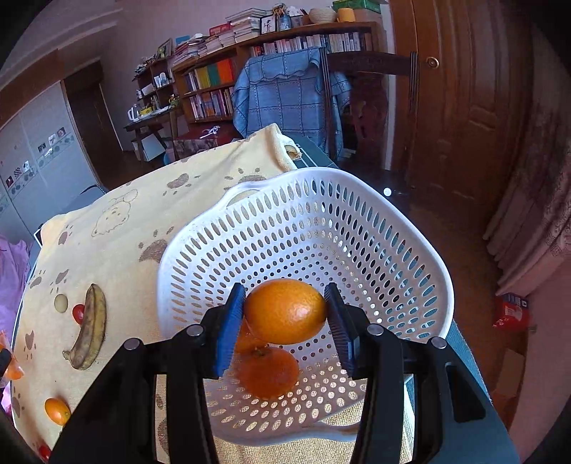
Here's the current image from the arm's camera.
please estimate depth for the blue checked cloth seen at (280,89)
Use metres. 0.908 m
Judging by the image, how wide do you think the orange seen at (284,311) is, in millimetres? 42 mm
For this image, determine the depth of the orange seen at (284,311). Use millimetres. 100 mm
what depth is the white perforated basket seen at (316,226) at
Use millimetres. 203 mm
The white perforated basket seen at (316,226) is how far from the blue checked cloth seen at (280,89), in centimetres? 99.4 cm
